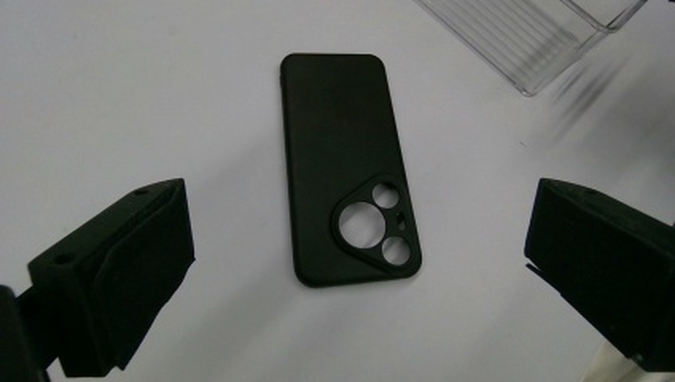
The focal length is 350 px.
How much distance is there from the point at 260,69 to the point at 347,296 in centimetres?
17.1

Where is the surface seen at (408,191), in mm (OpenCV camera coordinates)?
(48, 1, 226)

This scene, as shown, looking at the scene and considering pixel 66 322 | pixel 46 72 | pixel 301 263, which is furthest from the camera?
pixel 46 72

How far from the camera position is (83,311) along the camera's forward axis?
2.26 inches

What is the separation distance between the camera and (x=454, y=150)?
0.830 ft

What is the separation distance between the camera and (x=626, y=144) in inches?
11.05

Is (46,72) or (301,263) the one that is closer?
(301,263)

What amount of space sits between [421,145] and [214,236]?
0.505ft

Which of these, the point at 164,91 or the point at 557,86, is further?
the point at 557,86

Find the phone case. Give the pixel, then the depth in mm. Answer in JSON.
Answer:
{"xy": [346, 163], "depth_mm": 225}

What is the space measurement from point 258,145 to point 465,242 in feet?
0.500

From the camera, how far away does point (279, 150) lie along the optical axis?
232 mm

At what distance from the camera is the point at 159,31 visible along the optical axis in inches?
9.86

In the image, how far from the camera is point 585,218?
7.4cm

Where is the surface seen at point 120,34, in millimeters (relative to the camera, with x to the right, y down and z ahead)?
(-154, -112, 244)

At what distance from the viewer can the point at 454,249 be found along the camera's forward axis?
0.226 metres

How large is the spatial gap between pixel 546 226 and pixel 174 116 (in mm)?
223

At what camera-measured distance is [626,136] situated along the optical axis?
0.283m
